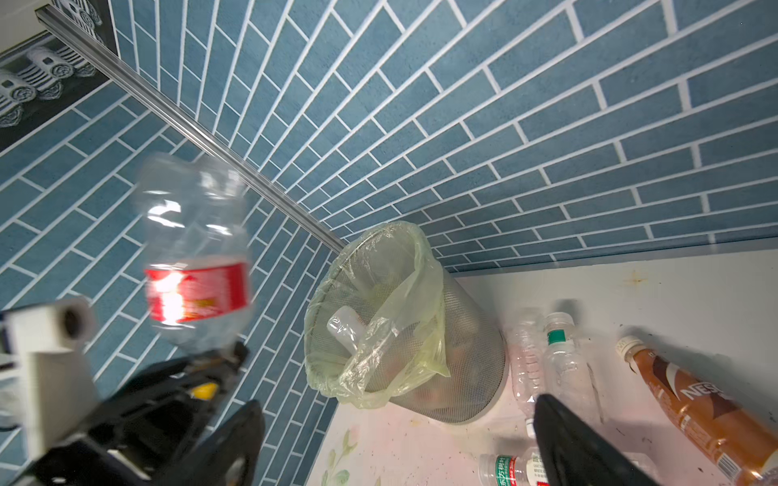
> How far does the camera sit from the green label near 557,335, in centimeters?
42.6 cm
> What is the depth gap between the gripper fingertips and the white bottle near 565,367, along the approach direction only, in centimeters?
24.5 cm
> How far apart sideways are the gripper tips and the green label near 557,335, and in what direction, in centimeters?
25.5 cm to the right
> How far do the fingertips need to slide left or right to match up with the white bottle near 565,367, in centimeters?
27.0 cm to the right
